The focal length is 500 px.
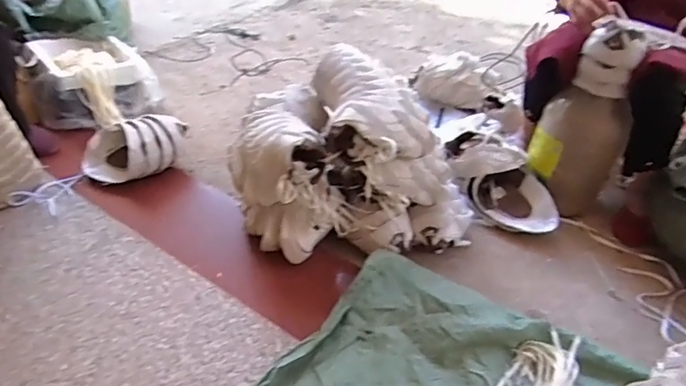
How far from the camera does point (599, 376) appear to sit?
0.930 metres

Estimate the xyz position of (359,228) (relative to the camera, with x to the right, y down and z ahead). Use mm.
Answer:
(37, 79, 1131)

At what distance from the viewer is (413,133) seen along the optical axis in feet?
3.372

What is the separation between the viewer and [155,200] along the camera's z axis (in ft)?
4.473

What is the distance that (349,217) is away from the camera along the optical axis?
112.6 cm

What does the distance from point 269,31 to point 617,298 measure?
181.0 centimetres

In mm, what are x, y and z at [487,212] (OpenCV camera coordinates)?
(385, 51, 1346)

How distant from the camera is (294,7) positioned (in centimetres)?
267.0

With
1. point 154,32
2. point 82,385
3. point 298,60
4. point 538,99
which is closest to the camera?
point 82,385

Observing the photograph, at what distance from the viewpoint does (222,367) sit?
0.932 meters

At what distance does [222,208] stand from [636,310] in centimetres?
102.1

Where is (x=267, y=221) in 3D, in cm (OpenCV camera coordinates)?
(-16.7, 6.2, 112.2)

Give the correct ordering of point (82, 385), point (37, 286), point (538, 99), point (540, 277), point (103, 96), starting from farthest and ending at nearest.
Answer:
1. point (103, 96)
2. point (538, 99)
3. point (540, 277)
4. point (37, 286)
5. point (82, 385)

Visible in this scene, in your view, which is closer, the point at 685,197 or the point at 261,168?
the point at 261,168

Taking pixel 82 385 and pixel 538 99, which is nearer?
pixel 82 385

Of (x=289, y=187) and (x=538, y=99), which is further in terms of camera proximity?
(x=538, y=99)

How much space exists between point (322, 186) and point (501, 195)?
559 mm

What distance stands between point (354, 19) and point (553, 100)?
1531 mm

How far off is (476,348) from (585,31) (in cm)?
82.3

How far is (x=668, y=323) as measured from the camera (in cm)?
109.6

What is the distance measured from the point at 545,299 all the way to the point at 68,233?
1.145 m

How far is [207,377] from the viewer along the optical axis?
0.919m

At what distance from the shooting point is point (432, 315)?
3.153ft
